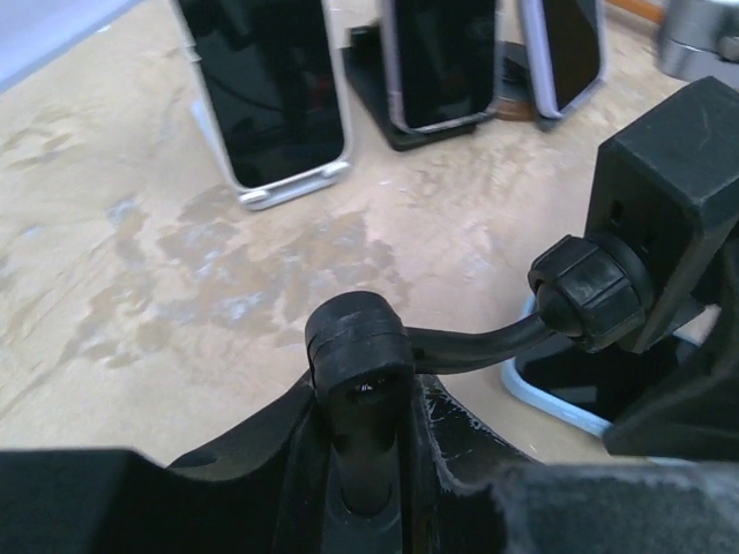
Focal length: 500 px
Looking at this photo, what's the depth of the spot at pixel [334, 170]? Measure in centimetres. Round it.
Roughly 30 cm
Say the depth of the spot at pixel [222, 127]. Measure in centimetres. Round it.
Roughly 26 cm
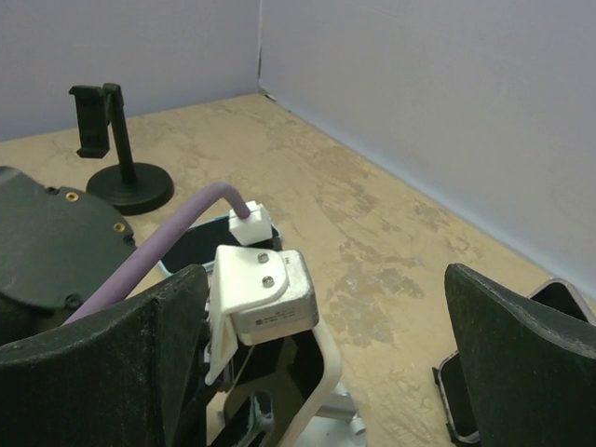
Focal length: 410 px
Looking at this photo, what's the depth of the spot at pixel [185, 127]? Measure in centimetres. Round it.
Roughly 76 cm
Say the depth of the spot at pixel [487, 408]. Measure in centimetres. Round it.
Roughly 11 cm
